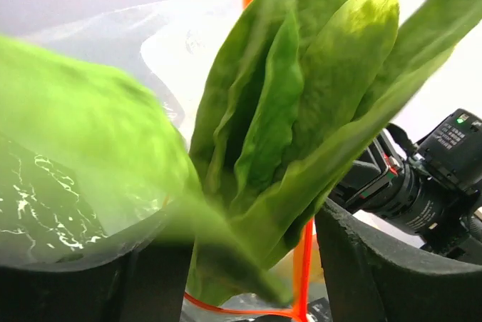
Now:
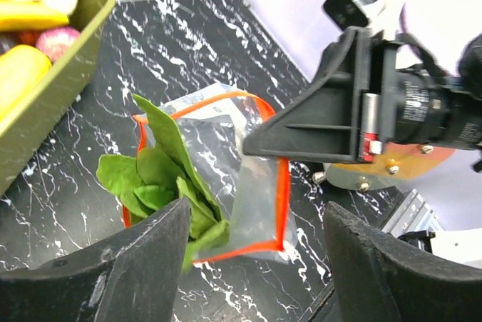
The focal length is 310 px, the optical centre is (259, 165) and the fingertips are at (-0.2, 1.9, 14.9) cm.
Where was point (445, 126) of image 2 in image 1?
[412, 201]
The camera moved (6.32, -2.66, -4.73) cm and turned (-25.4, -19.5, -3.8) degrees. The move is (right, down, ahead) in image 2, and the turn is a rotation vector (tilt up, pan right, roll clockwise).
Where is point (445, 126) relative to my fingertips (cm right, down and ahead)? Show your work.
In image 1: (412, 201)
Lens distortion: small
With the camera's turn undone = (412, 201) rotated by (25.4, 19.5, 3.8) degrees = (593, 66)
Shift in x = 593 - 445 = 148 px
Pixels from centre = 593 - 259 = 334 px
Depth = (focal length * move right - pixels from centre * move ahead) / shift = (310 * 6.32 - 334 * (-4.73)) / 148 = (1959.2 - (-1579.82)) / 148 = 3539.02 / 148 = 23.9 cm
Right of the camera ~ 14.6 cm
Down from the camera ~ -3.0 cm
Offset = (right, down, depth) - fingertips = (14.6, -3.0, 23.9) - (-0.2, 1.9, 14.9) = (14.8, -4.9, 9.0) cm
Between the fingers? no
